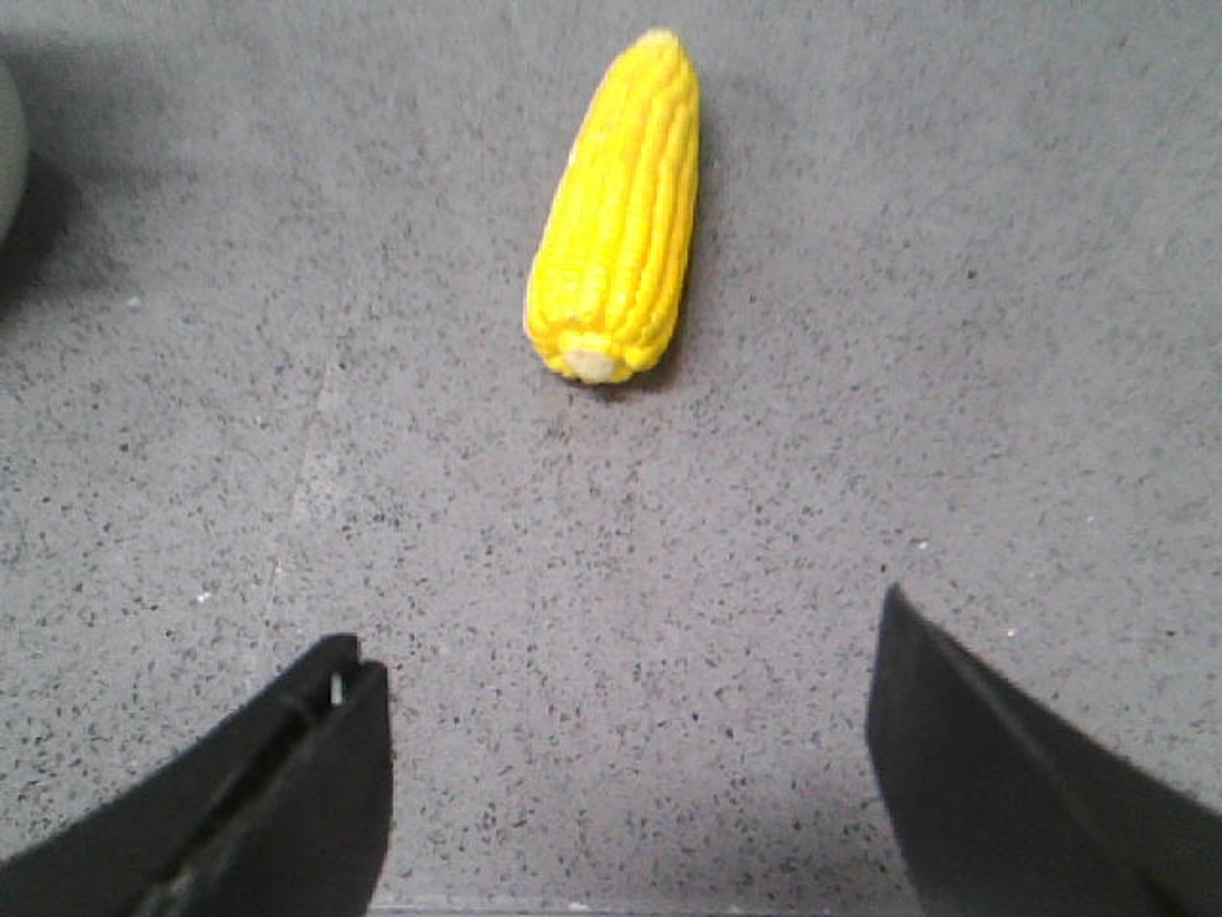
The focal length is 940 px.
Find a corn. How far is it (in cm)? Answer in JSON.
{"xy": [604, 285], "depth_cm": 29.7}
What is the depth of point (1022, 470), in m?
0.306
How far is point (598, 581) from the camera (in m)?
0.288
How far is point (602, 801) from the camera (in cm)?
25.2
